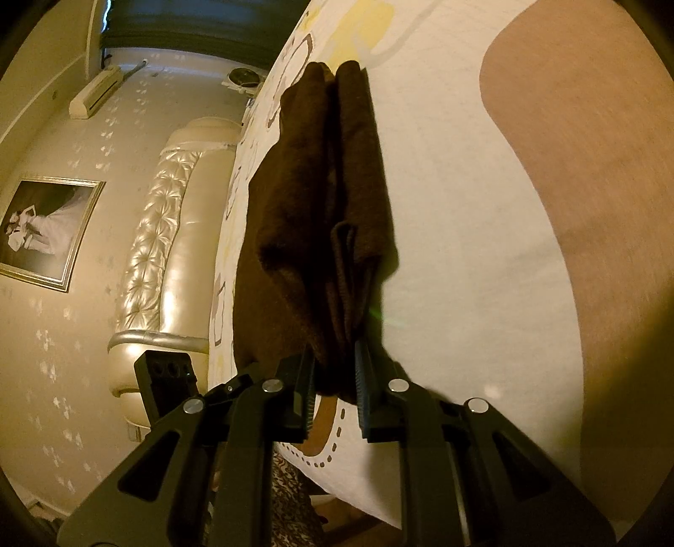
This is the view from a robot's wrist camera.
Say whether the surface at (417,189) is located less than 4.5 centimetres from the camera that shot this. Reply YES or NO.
NO
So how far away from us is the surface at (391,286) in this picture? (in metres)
The camera is 0.110 metres from the surface at (391,286).
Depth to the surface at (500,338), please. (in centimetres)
6.2 centimetres from the camera.
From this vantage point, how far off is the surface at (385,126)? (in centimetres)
Depth: 12.8 centimetres.
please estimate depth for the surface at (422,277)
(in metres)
I'd estimate 0.095 metres.
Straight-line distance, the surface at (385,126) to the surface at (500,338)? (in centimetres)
About 12.3 centimetres.
